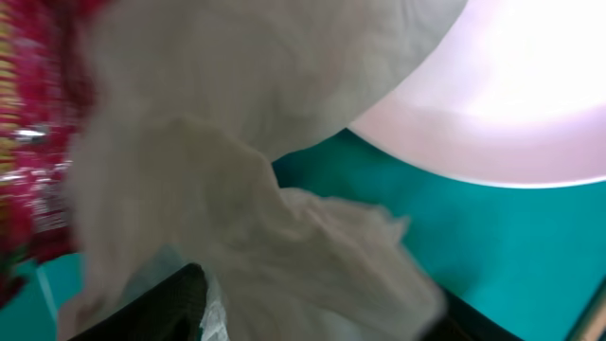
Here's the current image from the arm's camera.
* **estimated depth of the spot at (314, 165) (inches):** 4.1
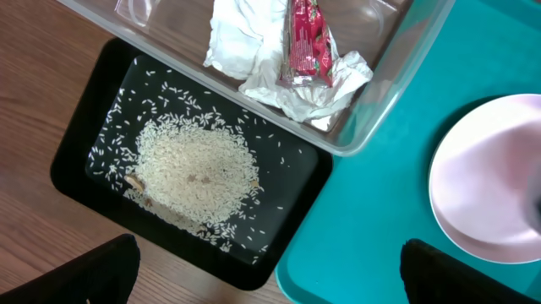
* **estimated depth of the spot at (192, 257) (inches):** 12.6
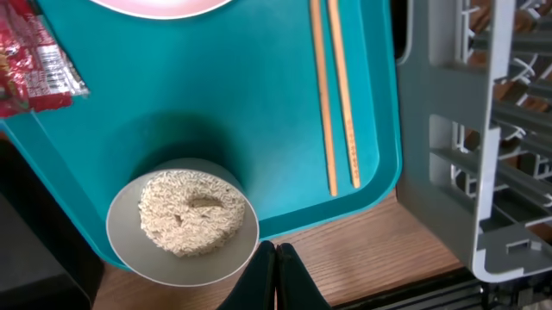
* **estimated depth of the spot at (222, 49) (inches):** 8.5
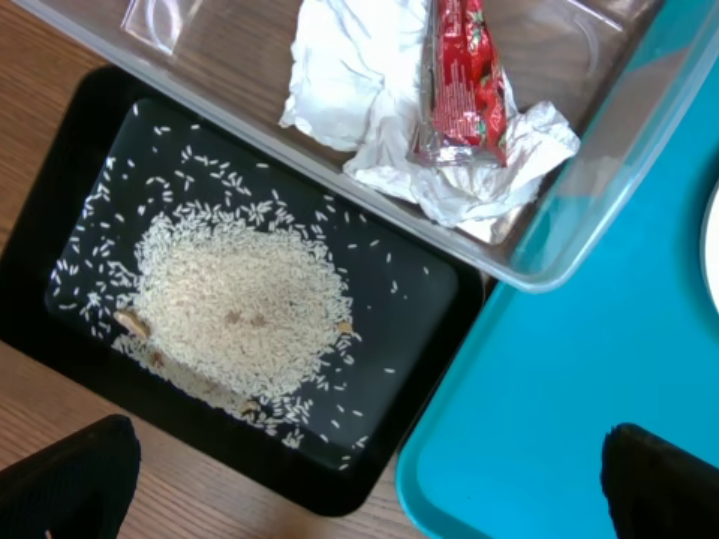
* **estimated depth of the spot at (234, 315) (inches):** 13.0
